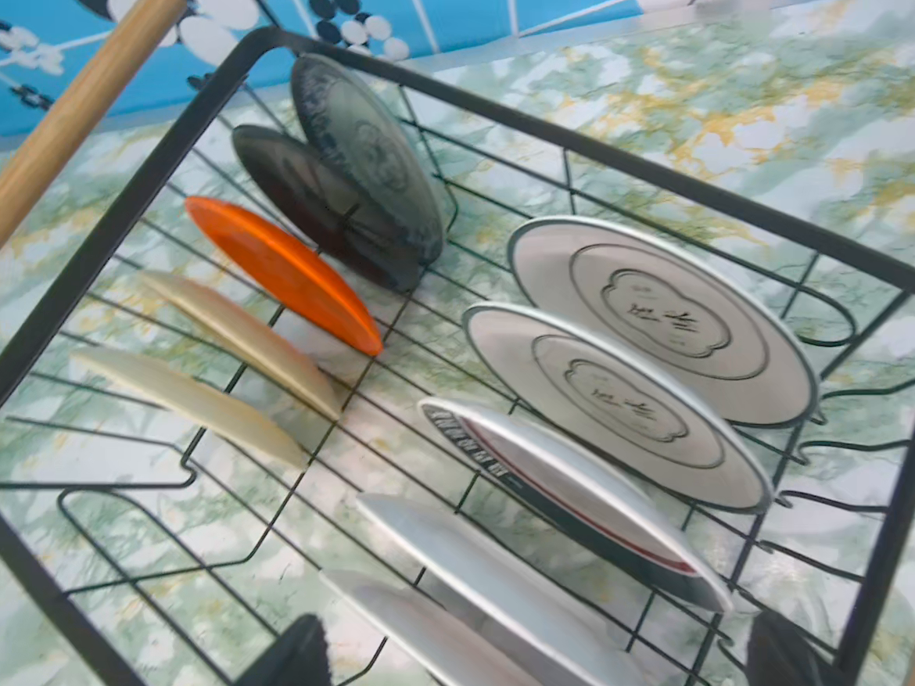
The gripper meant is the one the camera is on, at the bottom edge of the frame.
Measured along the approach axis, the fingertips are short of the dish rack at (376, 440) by 262 millimetres.
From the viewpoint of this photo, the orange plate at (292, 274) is 322 millimetres away.
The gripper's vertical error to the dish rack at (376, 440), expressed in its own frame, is 150 millimetres down.
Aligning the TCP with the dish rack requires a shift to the left.
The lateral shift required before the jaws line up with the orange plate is 144 millimetres left.
